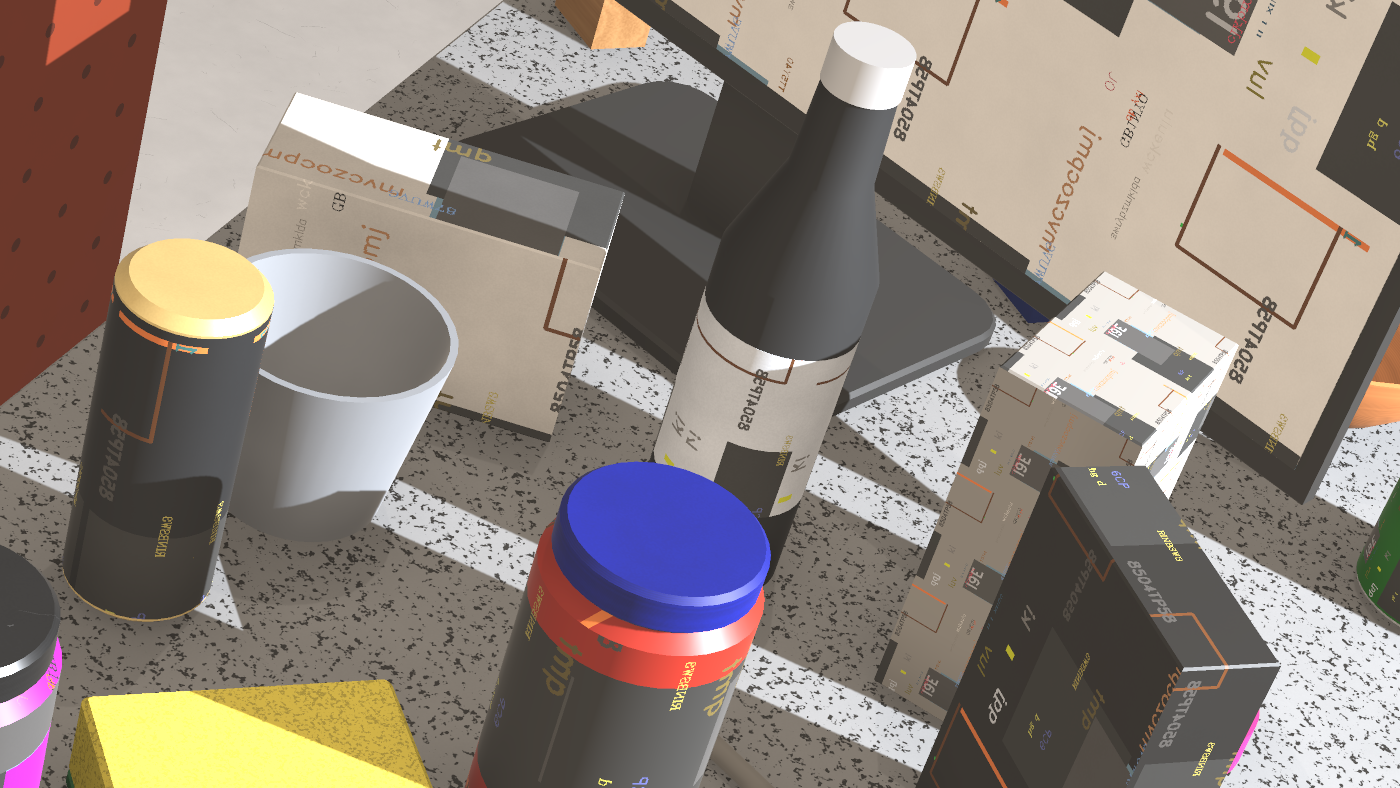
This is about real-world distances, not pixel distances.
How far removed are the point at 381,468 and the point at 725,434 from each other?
127 millimetres

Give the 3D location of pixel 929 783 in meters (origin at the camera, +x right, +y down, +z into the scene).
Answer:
(0.081, 0.138, 1.072)

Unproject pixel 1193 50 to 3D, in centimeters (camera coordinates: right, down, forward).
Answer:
(18.6, -12.9, 114.0)

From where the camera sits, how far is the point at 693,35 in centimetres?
131.4

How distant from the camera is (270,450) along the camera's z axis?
1087 millimetres

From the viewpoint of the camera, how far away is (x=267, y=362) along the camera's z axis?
1.144m

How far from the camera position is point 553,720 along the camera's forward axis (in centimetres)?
95.3

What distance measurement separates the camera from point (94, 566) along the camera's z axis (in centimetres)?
104.7

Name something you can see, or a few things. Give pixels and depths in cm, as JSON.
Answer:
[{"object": "cup", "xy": [338, 349], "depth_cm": 115.0}, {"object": "bottle", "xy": [790, 294], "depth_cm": 107.6}]

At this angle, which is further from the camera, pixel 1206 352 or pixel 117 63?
pixel 117 63

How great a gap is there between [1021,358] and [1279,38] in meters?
0.163

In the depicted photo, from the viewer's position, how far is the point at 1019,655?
1015 mm

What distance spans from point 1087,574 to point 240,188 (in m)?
1.942

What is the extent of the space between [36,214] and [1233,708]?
863mm

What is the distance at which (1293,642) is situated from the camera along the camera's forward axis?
123.2cm

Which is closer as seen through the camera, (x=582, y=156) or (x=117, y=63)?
(x=582, y=156)

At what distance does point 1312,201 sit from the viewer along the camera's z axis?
1.123m

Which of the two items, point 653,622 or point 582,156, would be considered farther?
point 582,156
